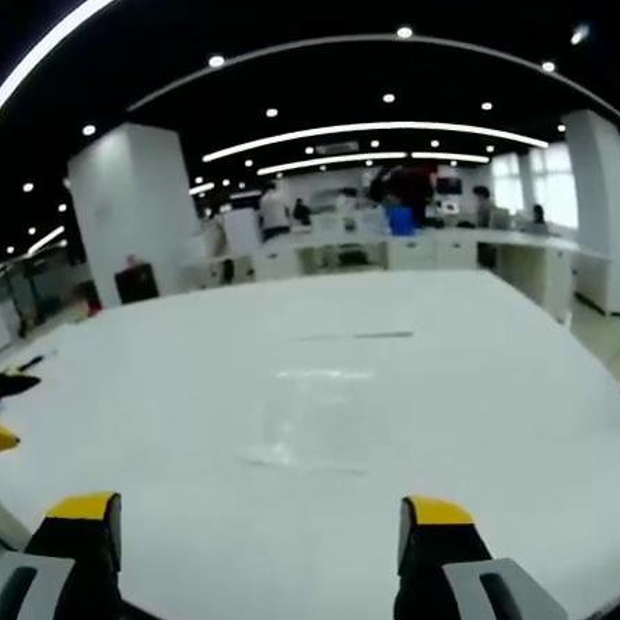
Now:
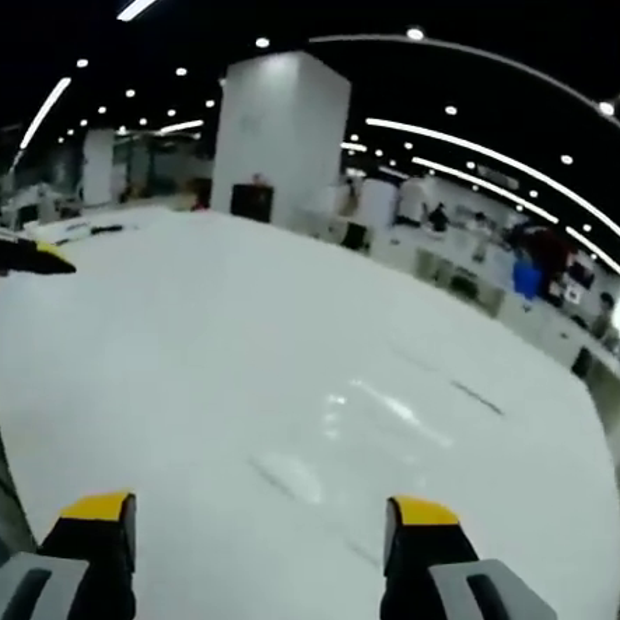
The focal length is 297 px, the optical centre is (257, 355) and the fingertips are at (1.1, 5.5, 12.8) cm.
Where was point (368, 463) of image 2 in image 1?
[323, 418]
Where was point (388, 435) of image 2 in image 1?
[332, 395]
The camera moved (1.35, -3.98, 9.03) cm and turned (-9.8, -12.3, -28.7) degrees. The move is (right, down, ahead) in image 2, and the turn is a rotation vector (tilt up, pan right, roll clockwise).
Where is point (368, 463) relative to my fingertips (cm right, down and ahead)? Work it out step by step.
Same point in image 1: (323, 418)
Lens distortion: too large to triangulate
Depth ~ 28.8 cm
Right of the camera ~ 12.0 cm
Down from the camera ~ 11.7 cm
Offset = (right, down, depth) - fingertips = (12.0, 11.7, 28.8) - (1.1, 5.5, 12.8) = (10.9, 6.2, 16.0) cm
If I closed now, would that point be between the fingertips? no
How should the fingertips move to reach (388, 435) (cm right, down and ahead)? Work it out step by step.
Same point in image 1: (332, 395)
Lens distortion: too large to triangulate
Depth ~ 32.5 cm
Right of the camera ~ 15.8 cm
Down from the camera ~ 9.8 cm
Offset = (right, down, depth) - fingertips = (15.8, 9.8, 32.5) - (1.1, 5.5, 12.8) = (14.7, 4.3, 19.7) cm
If I closed now, would that point be between the fingertips? no
